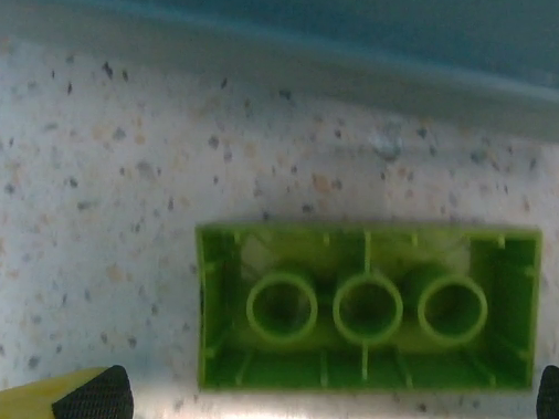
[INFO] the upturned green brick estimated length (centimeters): 6
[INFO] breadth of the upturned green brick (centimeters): 3
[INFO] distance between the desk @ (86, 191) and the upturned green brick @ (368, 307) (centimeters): 7
